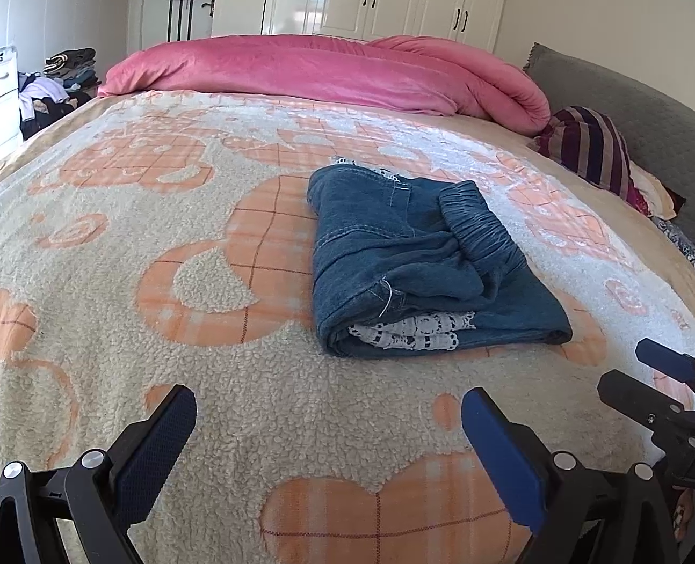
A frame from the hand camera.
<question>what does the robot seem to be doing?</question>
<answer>probably folding or handling clothes</answer>
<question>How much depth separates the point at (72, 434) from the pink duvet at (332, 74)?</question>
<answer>0.637 m</answer>
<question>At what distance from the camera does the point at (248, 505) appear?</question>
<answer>0.113 m</answer>
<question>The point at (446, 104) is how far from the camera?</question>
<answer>0.948 m</answer>
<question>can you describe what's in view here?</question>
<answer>a bed covered with a fleecy cream and orange patterned blanket fills most of the view, with a denim item in the middle and a pink cover bunched up behind it. there's a striped pillow by the grey headboard on the right, and a pile of clothes and white cabinets in the background. dark gripper fingers with blue pads show along the bottom and right edges.</answer>
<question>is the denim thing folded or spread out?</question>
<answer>folded up</answer>
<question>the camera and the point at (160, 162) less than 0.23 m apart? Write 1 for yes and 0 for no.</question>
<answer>0</answer>
